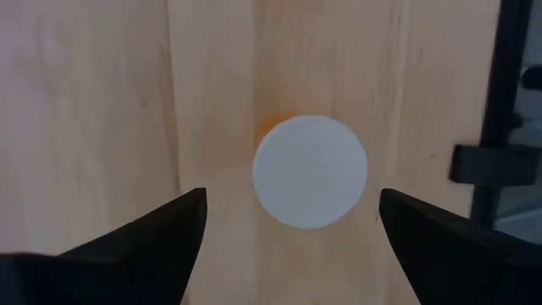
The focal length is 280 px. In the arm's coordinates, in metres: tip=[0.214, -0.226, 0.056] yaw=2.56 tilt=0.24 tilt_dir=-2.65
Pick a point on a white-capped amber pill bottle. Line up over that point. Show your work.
White-capped amber pill bottle: at (311, 172)
Going straight down, the gripper lands at: (297, 201)
Offset right in the picture ≈ 0.005 m
Offset up in the picture ≈ 0.012 m
Picture right, in the arm's axes = (cos(yaw), sin(yaw)) = (cos(2.56), sin(2.56)) = (-0.836, 0.549)
Picture up, in the arm's axes = (-sin(yaw), cos(yaw)) = (-0.549, -0.836)
Move = offset right × picture right + offset up × picture up = 0.005 × (-0.836, 0.549) + 0.012 × (-0.549, -0.836) = (-0.011, -0.007) m
New position = tip + move = (0.214, -0.226) + (-0.011, -0.007) = (0.203, -0.233) m
Length of the move = √((-0.011)² + (-0.007)²) = 0.013 m
Lined up to begin with (within 0.02 m)? 0.013 < 0.02, so yes
